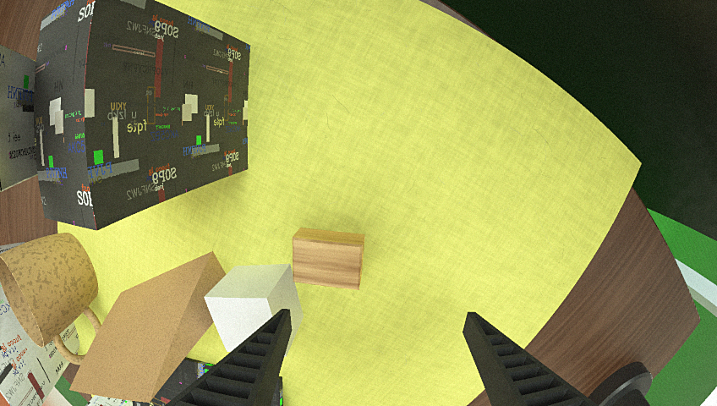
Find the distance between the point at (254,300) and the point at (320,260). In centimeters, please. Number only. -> 4.2
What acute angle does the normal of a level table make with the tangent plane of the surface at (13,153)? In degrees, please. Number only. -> 39
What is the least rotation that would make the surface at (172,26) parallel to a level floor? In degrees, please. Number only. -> 90
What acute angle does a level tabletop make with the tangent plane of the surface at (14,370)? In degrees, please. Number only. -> 81
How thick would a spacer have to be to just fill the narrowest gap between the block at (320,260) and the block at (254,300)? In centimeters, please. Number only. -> 0.6
